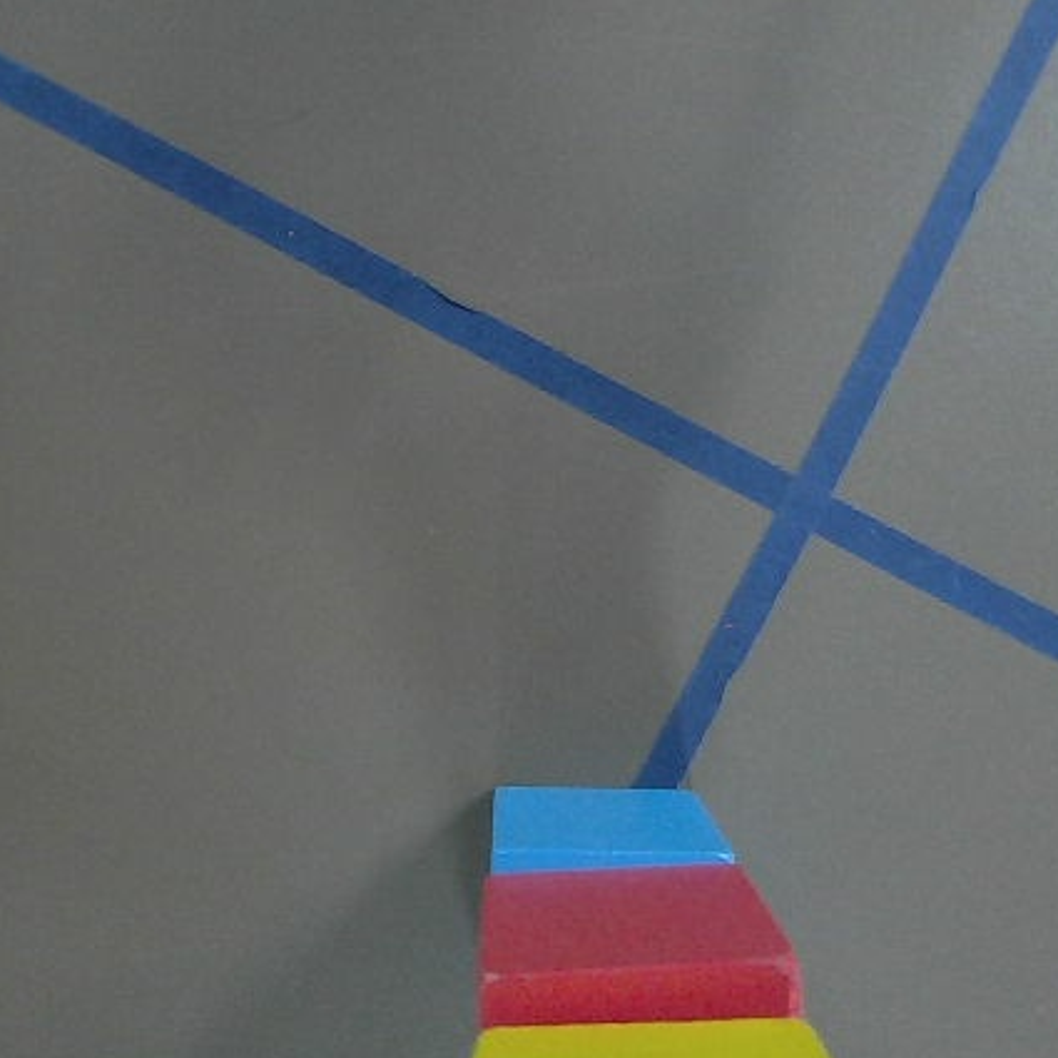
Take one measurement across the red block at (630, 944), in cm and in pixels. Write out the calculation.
Actual size ≈ 5.0 cm
Endpoints: (481, 950), (787, 939)
Size in the image = √((787 − 481)² + (950 − 939)²) = 306 px
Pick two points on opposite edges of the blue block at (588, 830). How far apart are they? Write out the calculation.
Actual size ≈ 4.8 cm
Endpoints: (494, 830), (718, 830)
Size in the image = 718 − 494 = 224 px
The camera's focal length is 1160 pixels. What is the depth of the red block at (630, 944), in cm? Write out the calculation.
Distance = focal length × actual size / size in the image = 1160 × 5.0 / 306 = 19.0 cm
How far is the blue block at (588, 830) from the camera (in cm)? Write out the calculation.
Distance = focal length × actual size / size in the image = 1160 × 4.8 / 224 = 24.9 cm
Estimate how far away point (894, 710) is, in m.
0.280
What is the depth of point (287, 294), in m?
0.273
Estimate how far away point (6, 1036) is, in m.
0.275
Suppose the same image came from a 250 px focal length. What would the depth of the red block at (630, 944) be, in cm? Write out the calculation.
Distance = focal length × actual size / size in the image = 250 × 5.0 / 306 = 4.1 cm
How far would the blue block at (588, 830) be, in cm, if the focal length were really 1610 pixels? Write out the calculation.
Distance = focal length × actual size / size in the image = 1610 × 4.8 / 224 = 34.5 cm
